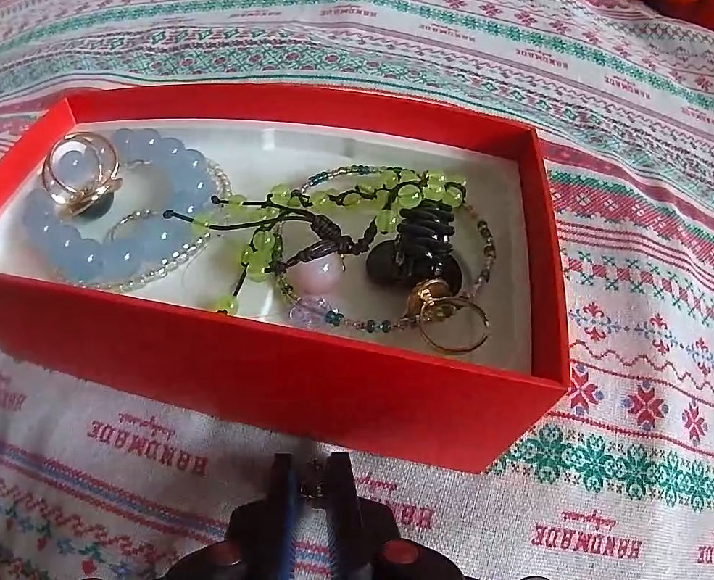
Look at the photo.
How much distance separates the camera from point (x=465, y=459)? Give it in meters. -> 0.111
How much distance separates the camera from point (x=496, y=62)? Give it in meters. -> 0.273
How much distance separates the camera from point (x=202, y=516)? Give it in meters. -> 0.108
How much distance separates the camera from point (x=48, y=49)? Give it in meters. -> 0.247
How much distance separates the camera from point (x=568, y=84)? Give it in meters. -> 0.270
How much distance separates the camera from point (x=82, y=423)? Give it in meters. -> 0.120
